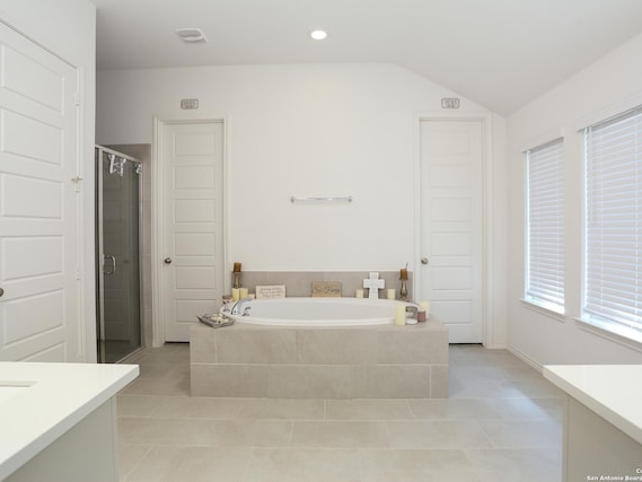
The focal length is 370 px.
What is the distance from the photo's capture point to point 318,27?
2953 millimetres

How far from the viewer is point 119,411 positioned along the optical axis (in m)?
2.38

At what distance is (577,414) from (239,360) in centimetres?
206

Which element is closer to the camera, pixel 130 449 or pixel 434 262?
pixel 130 449

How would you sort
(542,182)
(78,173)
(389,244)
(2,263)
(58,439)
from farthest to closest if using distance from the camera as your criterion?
(389,244)
(542,182)
(78,173)
(2,263)
(58,439)

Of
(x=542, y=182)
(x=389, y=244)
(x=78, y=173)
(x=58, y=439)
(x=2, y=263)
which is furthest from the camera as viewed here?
(x=389, y=244)

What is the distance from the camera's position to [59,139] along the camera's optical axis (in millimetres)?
2199

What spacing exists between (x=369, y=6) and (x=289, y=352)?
2.53 m

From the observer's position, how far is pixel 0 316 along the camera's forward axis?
1.84 metres

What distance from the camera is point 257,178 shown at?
3.65 metres

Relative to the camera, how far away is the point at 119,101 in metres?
3.71

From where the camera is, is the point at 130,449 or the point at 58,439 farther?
the point at 130,449

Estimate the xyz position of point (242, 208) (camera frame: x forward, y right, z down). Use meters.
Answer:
(3.66, -0.78, -0.32)

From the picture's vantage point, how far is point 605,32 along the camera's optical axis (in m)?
2.15

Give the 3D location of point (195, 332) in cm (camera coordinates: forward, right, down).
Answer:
(259, -88, 64)

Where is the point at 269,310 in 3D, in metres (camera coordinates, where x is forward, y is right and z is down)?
(3.42, -0.48, 0.65)

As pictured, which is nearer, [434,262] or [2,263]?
[2,263]

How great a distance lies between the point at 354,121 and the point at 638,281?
2550 millimetres

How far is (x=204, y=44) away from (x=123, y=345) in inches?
110

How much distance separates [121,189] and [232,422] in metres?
2.31

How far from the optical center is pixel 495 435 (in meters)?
2.08

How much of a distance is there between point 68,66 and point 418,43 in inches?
101

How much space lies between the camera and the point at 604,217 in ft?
7.83
